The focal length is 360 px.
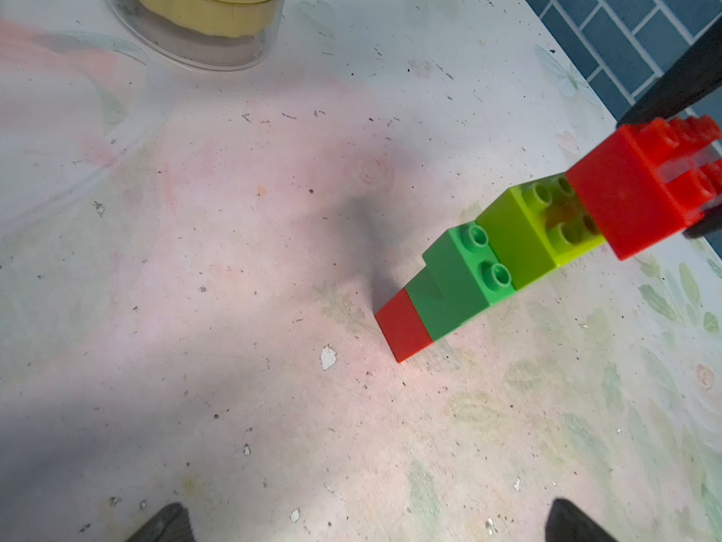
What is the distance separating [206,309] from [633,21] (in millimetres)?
674

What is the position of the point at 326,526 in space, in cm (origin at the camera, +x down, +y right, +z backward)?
(11.2, -1.6, -16.4)

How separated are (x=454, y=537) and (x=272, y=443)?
108mm

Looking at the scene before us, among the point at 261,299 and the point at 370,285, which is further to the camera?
the point at 370,285

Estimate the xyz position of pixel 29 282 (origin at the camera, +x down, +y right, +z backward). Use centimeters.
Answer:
(0.5, -14.5, -16.2)

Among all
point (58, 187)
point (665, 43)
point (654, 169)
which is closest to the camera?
point (654, 169)

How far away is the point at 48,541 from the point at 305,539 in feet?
0.32

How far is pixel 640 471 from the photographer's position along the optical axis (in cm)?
25.7

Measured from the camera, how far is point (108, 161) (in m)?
0.20

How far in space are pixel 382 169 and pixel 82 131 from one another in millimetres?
181

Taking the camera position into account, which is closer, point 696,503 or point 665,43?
point 696,503

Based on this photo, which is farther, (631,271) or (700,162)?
(631,271)

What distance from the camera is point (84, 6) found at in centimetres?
23.5

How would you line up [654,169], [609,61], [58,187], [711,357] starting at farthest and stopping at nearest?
[609,61] > [711,357] > [58,187] > [654,169]

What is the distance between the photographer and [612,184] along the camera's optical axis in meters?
0.10

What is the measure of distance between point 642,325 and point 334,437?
0.32 m

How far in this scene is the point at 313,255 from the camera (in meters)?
0.22

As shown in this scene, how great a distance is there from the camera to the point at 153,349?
6.65 inches

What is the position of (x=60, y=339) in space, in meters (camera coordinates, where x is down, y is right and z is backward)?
(0.028, -0.129, -0.157)

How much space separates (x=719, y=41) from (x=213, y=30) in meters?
0.23

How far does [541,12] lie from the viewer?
24.01 inches

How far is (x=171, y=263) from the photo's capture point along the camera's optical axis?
18.9cm

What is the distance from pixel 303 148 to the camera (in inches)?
10.07
